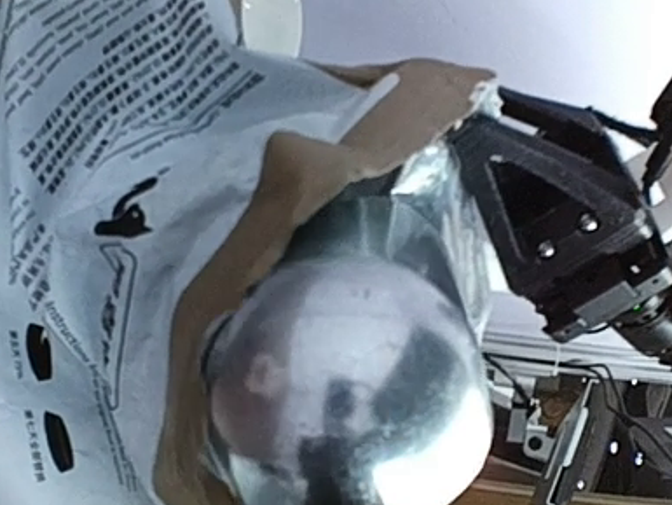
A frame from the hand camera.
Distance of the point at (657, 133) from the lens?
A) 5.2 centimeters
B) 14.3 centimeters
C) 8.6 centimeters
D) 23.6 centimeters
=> D
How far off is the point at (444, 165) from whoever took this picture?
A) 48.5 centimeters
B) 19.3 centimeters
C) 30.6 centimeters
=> B
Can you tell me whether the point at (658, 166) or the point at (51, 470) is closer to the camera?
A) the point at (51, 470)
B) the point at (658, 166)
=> A
